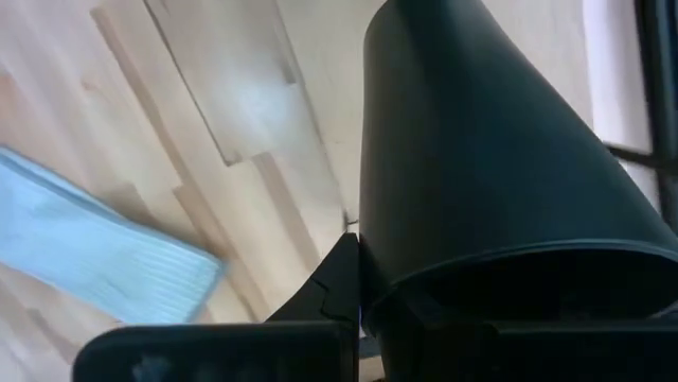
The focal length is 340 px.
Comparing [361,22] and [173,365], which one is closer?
[173,365]

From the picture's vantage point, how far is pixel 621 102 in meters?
0.292

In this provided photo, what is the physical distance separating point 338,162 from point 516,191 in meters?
0.197

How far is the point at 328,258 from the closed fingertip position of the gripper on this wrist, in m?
0.026

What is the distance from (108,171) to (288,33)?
0.694 feet

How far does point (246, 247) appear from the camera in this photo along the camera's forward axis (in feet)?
1.108

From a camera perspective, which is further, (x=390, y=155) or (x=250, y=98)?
(x=250, y=98)

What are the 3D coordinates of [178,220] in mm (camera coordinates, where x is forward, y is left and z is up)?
(328, 152, -29)

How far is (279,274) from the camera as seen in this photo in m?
0.346

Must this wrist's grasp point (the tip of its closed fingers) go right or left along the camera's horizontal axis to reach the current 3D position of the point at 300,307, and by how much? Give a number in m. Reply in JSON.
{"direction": "left", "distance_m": 0.017}

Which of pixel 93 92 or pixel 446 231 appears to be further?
pixel 93 92

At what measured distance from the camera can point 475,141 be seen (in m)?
0.086

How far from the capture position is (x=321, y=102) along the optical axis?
9.94 inches

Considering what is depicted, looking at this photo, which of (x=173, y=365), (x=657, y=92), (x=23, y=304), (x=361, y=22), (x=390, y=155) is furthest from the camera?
(x=23, y=304)

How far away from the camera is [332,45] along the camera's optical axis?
240 mm

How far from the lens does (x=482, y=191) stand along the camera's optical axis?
7.7cm

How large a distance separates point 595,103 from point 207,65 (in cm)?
33.0

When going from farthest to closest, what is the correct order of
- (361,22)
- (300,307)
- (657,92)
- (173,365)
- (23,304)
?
(23,304) → (657,92) → (361,22) → (300,307) → (173,365)

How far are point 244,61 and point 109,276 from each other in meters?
0.237

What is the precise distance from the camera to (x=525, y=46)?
0.783 feet

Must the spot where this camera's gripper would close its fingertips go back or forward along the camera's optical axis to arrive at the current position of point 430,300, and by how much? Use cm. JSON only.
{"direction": "back", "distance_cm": 4.2}

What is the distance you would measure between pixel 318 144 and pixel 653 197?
1.031 feet

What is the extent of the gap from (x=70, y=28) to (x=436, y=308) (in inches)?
13.84

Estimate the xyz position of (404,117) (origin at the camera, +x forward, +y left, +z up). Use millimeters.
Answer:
(104, -20, 22)

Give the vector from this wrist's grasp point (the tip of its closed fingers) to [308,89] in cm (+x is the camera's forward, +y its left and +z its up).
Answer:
(14.1, 3.1, 9.1)

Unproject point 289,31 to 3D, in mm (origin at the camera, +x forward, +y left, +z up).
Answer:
(237, 33, 109)

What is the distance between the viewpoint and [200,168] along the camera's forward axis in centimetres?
31.3
